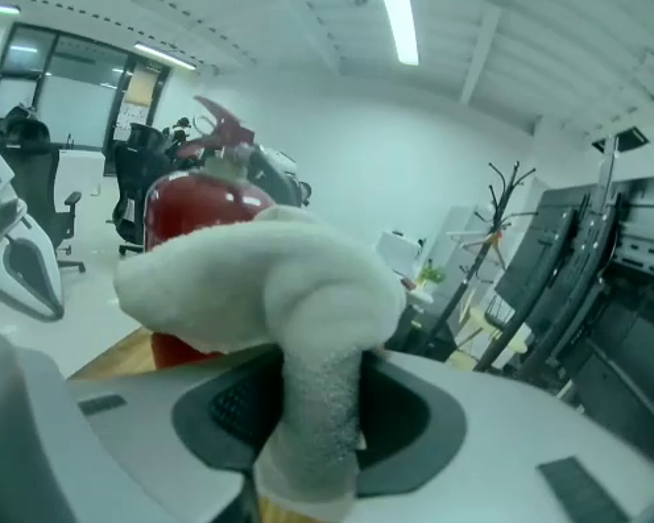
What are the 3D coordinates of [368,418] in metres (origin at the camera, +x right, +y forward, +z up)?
(0.019, 0.078, -0.071)

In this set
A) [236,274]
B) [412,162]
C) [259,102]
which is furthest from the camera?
[259,102]

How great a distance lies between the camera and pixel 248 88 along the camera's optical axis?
255.1 cm

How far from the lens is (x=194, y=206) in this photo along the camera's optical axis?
0.420ft

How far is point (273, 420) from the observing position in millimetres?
83

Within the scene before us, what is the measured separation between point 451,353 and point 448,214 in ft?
4.605

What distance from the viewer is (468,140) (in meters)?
1.702

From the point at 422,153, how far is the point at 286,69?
8.320 ft

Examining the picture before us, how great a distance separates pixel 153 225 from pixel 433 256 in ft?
7.264

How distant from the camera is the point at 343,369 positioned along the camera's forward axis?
0.075 meters

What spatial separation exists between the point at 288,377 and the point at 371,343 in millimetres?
39

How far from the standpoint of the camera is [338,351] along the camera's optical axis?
2.85 inches

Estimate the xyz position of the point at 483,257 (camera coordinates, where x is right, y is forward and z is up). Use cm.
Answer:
(88.8, 97.2, 0.6)

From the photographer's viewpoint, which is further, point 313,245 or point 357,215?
point 357,215

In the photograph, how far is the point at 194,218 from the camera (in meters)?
0.128

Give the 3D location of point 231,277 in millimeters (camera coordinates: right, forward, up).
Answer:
(-37, 72, -7)

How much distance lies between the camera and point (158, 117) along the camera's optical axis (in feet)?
8.104

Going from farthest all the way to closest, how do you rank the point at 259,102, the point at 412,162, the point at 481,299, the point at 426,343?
the point at 259,102, the point at 412,162, the point at 481,299, the point at 426,343

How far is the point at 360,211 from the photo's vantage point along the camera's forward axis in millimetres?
2363

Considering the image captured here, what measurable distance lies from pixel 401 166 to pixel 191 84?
4.267 m

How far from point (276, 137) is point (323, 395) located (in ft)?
10.516

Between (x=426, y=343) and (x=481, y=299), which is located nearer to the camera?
(x=426, y=343)

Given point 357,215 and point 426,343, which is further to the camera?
point 357,215
